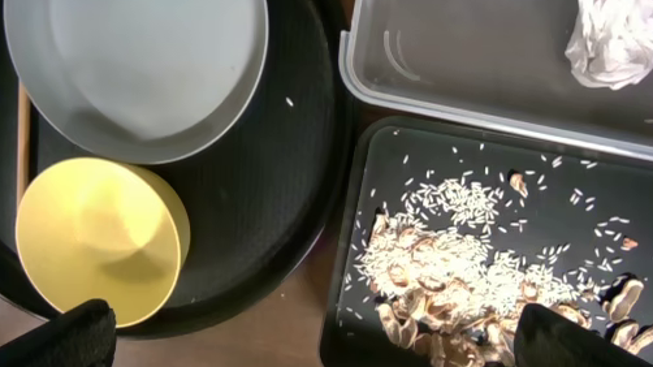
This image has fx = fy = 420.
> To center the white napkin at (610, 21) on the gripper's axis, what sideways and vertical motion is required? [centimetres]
It's 16.1cm right and 5.0cm up.
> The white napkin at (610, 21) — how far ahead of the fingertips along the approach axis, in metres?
Roughly 0.169m ahead of the tips.
